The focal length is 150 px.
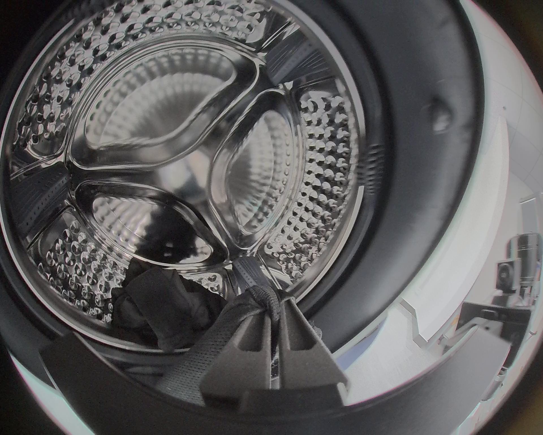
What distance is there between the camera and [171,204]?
0.253m

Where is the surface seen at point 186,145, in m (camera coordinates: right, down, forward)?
(-0.138, -0.117, 0.205)

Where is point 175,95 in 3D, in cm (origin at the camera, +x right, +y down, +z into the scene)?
(-15.4, -19.5, 16.5)

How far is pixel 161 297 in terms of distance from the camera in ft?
0.497

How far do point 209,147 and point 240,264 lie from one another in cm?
27.3

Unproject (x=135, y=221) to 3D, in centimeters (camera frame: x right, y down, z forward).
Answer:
(-27.7, 0.9, 23.4)

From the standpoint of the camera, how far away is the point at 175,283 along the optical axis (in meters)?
0.184

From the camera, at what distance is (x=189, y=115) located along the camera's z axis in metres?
0.189

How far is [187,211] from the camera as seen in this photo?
274 millimetres

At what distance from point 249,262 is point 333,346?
0.264 meters

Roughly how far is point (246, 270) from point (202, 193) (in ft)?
0.654

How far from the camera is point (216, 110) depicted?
0.675 ft

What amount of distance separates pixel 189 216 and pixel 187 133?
16.3cm

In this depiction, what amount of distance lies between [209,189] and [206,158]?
6.0 centimetres

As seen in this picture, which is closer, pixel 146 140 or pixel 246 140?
pixel 146 140

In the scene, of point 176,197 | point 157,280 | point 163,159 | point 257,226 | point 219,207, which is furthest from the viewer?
point 257,226

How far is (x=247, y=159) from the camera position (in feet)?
0.915

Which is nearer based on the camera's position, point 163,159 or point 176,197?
point 163,159

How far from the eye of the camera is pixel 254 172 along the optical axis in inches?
12.03

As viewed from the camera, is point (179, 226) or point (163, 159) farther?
point (179, 226)

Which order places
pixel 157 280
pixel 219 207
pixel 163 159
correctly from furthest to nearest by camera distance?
pixel 219 207, pixel 163 159, pixel 157 280

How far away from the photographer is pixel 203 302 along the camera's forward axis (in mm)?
216

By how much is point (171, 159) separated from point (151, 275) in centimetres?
18.5
